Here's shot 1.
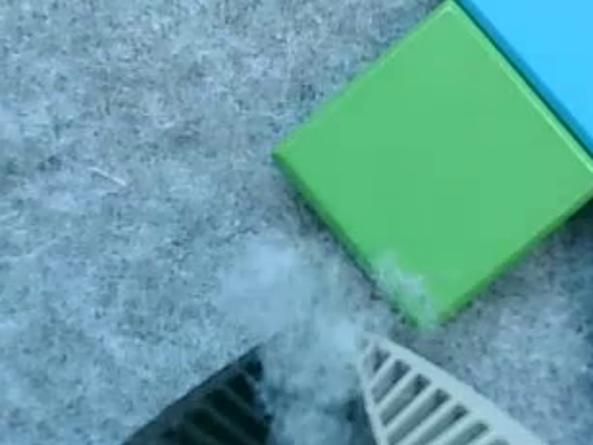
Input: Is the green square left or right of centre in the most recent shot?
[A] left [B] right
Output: [B]
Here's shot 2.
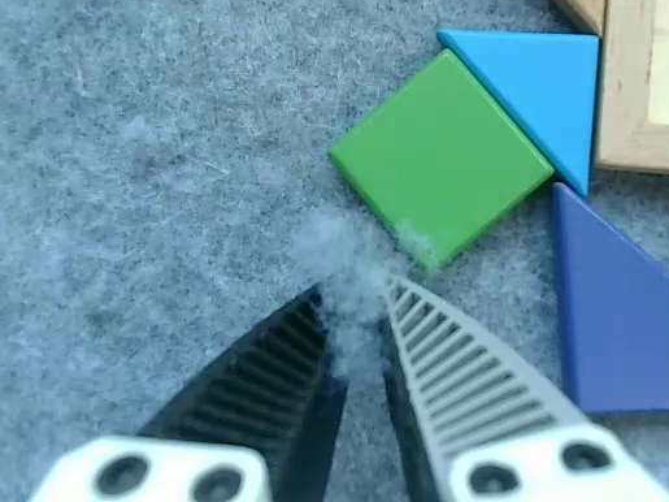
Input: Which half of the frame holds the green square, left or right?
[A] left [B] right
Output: [B]
